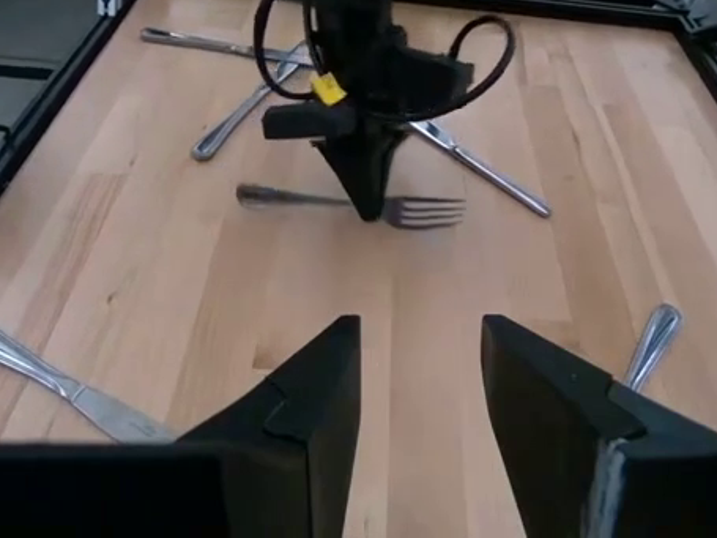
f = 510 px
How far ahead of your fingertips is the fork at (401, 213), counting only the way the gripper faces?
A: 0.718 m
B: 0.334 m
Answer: B
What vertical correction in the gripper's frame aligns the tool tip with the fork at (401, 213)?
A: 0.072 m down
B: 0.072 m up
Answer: A
